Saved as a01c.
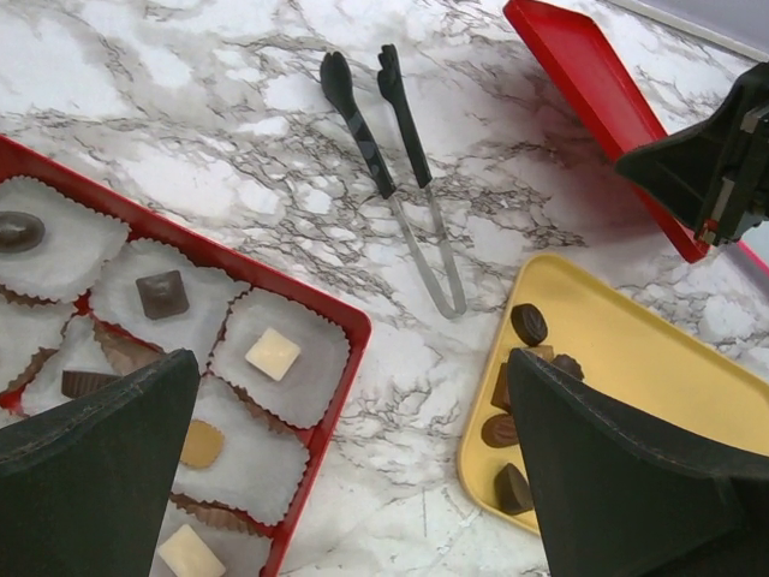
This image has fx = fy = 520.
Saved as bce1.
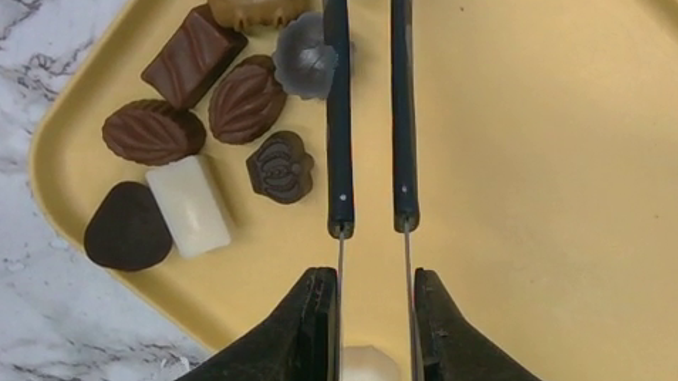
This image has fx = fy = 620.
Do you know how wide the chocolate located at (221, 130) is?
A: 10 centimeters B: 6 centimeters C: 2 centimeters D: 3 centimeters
D: 3 centimeters
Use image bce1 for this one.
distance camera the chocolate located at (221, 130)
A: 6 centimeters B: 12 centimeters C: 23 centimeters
C: 23 centimeters
